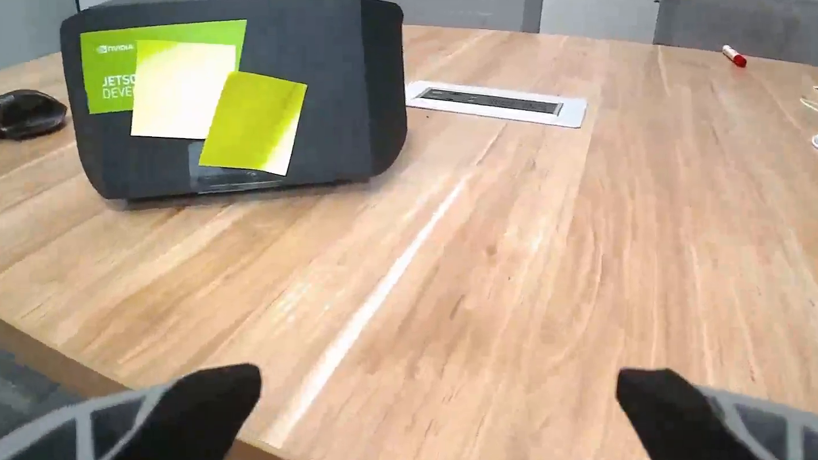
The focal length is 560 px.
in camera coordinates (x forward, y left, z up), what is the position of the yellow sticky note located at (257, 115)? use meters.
0.440, 0.142, 0.085
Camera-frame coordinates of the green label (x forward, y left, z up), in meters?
0.413, 0.255, 0.132
